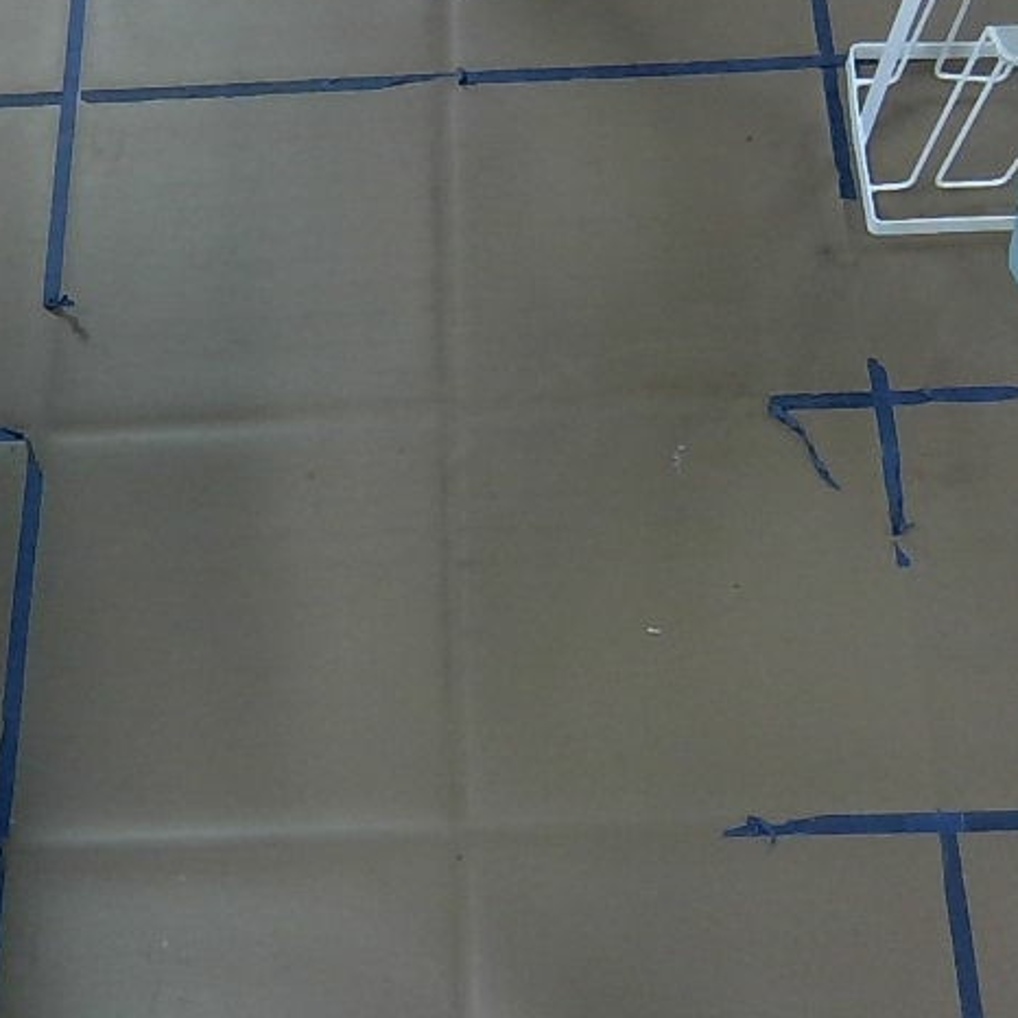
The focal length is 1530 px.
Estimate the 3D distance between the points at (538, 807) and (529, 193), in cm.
37.6
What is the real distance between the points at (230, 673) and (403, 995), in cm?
19.0
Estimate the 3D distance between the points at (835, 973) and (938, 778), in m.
0.113
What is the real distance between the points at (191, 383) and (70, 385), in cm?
7.2
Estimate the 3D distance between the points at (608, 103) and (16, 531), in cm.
45.0
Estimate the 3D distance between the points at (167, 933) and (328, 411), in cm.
30.2
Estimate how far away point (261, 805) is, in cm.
79.7
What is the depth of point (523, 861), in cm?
77.8
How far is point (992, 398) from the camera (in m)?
0.868
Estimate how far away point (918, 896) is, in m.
0.764
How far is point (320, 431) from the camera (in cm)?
88.9
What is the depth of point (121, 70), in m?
0.998
